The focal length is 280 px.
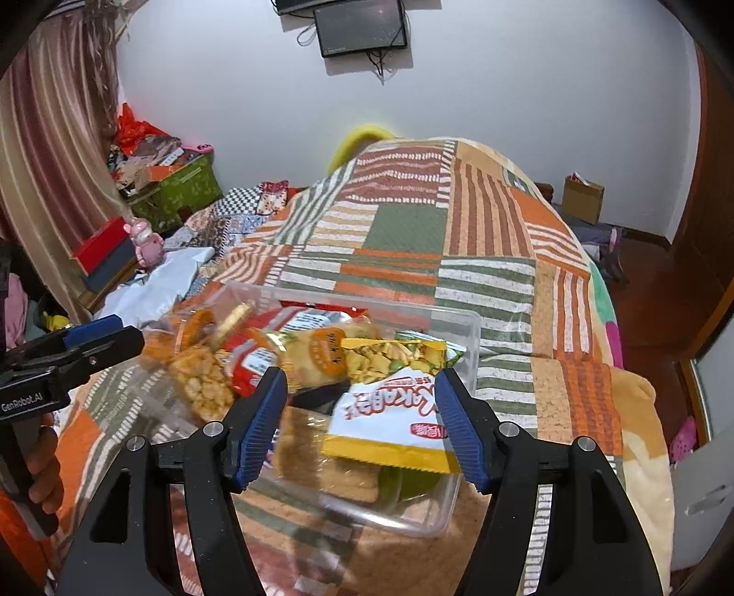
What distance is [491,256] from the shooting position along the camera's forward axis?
0.329m

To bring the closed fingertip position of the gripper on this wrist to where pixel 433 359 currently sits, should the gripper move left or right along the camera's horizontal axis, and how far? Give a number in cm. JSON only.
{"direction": "right", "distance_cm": 4.2}

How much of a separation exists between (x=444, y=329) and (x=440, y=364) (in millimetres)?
65

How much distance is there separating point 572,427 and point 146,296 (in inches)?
36.55

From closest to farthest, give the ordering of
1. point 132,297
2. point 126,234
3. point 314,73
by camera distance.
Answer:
point 132,297, point 126,234, point 314,73

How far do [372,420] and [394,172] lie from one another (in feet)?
1.500

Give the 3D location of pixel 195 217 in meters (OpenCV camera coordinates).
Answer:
(-0.699, -0.374, 1.029)

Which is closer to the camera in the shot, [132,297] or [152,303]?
[152,303]

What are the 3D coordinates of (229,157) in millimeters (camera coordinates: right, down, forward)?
(-798, -909, 1454)

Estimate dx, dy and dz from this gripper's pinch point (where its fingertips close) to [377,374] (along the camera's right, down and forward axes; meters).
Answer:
(0.009, 0.001, 0.021)

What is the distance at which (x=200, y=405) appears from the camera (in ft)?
0.520

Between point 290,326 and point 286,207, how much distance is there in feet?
1.394

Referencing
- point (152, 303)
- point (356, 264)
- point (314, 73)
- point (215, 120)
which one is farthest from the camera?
point (215, 120)

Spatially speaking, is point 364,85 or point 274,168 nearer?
point 364,85

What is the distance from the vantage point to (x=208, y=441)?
2.62 inches

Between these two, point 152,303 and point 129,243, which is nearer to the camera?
point 152,303

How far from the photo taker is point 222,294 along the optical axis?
278 millimetres

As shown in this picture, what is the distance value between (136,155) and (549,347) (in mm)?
2212

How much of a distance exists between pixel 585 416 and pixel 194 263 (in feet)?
3.059

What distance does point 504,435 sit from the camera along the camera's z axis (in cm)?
6.9

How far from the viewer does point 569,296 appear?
29.4cm

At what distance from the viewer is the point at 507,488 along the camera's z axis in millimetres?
51

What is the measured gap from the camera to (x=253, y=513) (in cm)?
15.8

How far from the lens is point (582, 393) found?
192 mm

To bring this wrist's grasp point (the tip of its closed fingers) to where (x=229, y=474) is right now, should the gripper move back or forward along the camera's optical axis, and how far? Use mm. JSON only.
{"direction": "back", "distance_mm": 69}

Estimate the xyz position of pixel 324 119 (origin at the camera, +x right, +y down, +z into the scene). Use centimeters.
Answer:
(-17.9, -95.3, 123.1)

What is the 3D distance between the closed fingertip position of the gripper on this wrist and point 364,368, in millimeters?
28
